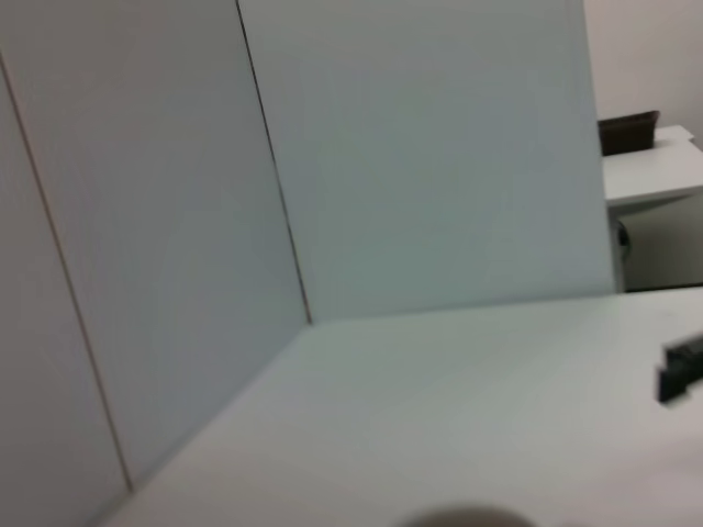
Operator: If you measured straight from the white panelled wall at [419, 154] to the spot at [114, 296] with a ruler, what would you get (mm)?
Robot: 412 millimeters.
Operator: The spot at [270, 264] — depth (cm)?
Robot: 84.3 centimeters.
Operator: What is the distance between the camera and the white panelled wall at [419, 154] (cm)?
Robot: 82.3 centimeters.
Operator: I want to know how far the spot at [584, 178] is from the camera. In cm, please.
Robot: 77.8 centimeters.
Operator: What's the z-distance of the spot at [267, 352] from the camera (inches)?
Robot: 32.1 inches.
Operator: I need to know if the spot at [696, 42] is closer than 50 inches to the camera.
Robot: No.
